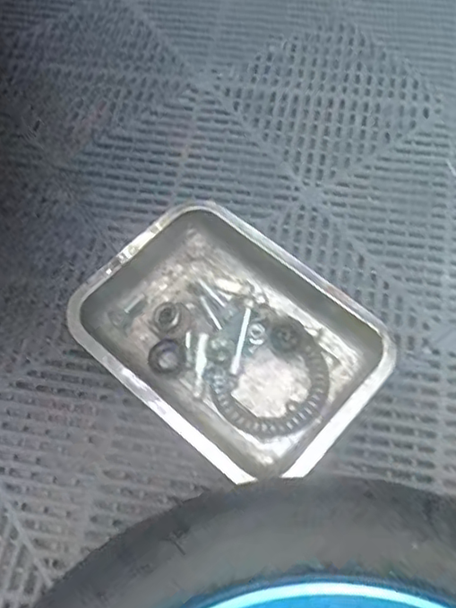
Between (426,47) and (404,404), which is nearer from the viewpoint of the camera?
(404,404)

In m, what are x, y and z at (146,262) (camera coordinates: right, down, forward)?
(-0.077, -0.038, 0.588)

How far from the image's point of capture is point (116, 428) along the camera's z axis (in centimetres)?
53.7

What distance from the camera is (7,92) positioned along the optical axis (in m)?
0.73

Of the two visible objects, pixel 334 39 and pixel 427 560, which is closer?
pixel 427 560

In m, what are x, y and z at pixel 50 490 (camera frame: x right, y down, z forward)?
(-0.150, 0.158, 0.520)

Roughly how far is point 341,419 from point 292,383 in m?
0.07

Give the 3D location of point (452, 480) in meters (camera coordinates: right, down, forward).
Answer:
(0.186, 0.146, 0.509)

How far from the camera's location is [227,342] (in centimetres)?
55.4

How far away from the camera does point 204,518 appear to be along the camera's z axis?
15.59 inches

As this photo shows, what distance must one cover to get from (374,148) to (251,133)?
13.2cm

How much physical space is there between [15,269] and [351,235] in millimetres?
335

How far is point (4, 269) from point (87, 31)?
33.7cm

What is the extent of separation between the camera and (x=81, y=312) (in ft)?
1.81

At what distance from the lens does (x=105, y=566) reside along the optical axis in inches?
15.46

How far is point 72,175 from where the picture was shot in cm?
67.4

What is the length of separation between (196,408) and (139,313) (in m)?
0.11

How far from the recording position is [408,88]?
708 millimetres

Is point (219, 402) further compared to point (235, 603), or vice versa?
point (219, 402)

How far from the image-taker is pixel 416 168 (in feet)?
2.15

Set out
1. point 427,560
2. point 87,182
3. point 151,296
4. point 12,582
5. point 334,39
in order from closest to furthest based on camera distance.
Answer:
point 427,560 < point 12,582 < point 151,296 < point 87,182 < point 334,39

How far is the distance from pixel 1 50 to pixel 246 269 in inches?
16.10

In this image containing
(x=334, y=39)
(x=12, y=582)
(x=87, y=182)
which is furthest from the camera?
(x=334, y=39)
